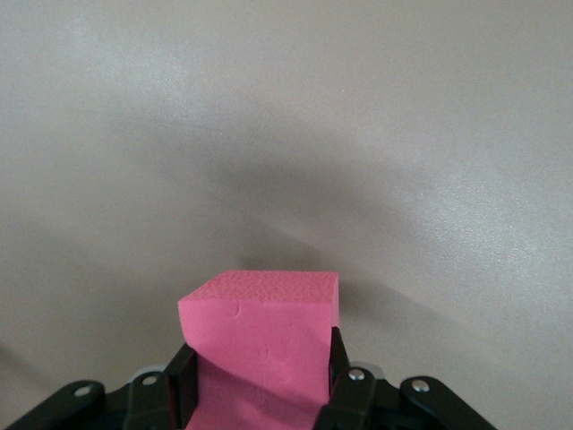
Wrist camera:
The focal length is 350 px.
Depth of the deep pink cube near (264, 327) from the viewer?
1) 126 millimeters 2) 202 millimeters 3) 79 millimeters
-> 1) 126 millimeters
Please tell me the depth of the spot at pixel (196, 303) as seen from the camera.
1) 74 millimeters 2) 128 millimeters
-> 2) 128 millimeters
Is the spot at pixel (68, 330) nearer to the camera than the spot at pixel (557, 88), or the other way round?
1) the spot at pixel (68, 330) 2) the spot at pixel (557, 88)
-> 2) the spot at pixel (557, 88)
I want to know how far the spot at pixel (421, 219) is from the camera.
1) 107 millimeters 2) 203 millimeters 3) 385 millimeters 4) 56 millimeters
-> 2) 203 millimeters
